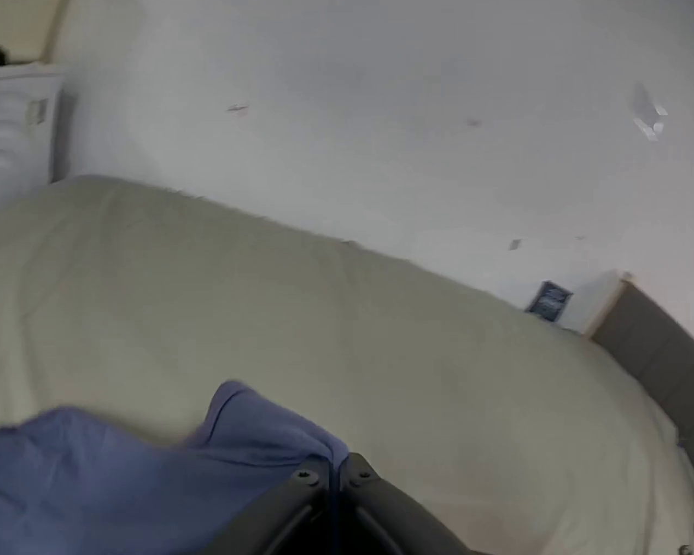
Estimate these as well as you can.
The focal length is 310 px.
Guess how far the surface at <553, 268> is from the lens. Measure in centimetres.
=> About 103.6 cm.
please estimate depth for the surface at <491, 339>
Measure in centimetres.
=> Close to 65.0 cm.
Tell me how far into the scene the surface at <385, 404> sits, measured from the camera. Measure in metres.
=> 0.352 m, roughly.
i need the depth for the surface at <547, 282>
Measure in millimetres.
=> Looks like 1060 mm.
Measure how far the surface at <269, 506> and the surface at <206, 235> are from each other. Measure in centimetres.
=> It's about 60.0 cm.
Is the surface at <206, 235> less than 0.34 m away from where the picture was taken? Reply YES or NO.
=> NO
